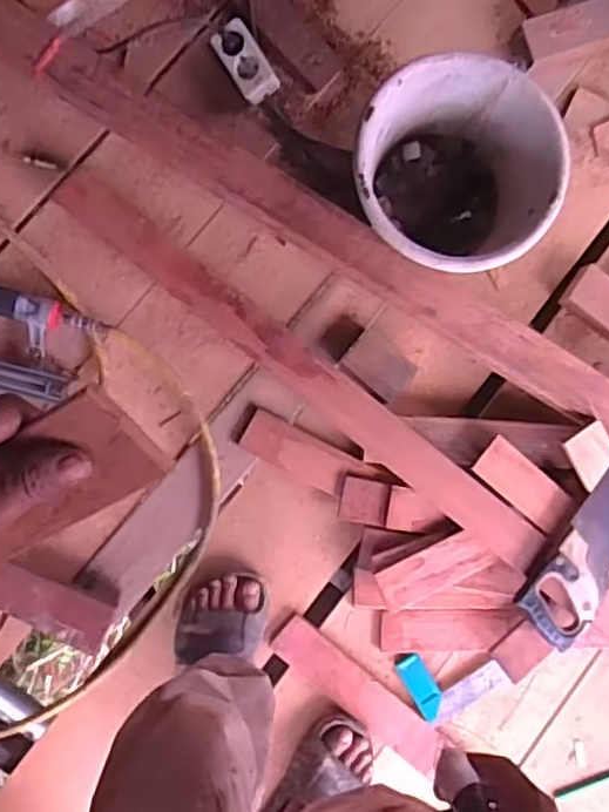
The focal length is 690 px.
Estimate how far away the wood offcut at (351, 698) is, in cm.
105.6
